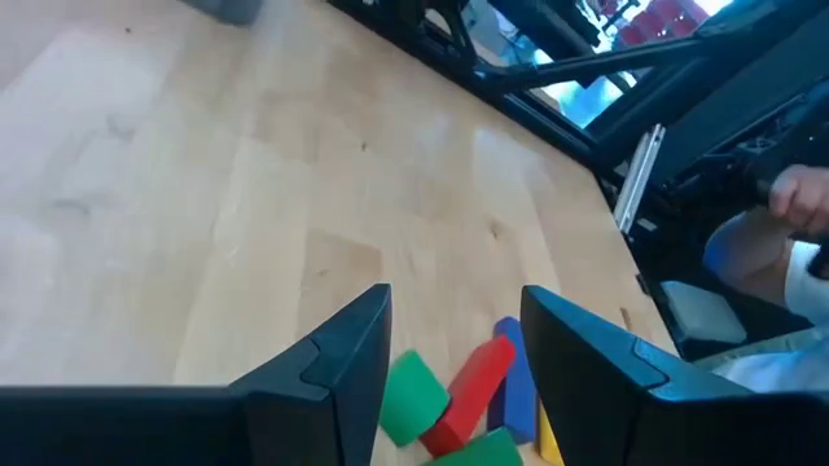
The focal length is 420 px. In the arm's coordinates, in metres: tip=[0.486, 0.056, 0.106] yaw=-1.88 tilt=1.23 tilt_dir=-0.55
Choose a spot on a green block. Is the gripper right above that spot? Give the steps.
Green block: at (416, 396)
Where the gripper would land: (295, 437)
Gap right in the image ≈ 0.048 m
Gap up in the image ≈ 0.024 m
Image right, in the arm's axes = (cos(yaw), sin(yaw)) = (cos(-1.88), sin(-1.88)) = (-0.304, -0.953)
Image up, in the arm's axes = (-sin(yaw), cos(yaw)) = (0.953, -0.304)
Move = gap right × image right + gap up × image up = 0.048 × (-0.304, -0.953) + 0.024 × (0.953, -0.304) = (0.008, -0.053) m
Goal = tip + move = (0.486, 0.056) + (0.008, -0.053) = (0.494, 0.003) m
Distance to move = √(0.008² + (-0.053)²) = 0.054 m
Lined up (within 0.02 m)? 0.054 ≥ 0.02, so no
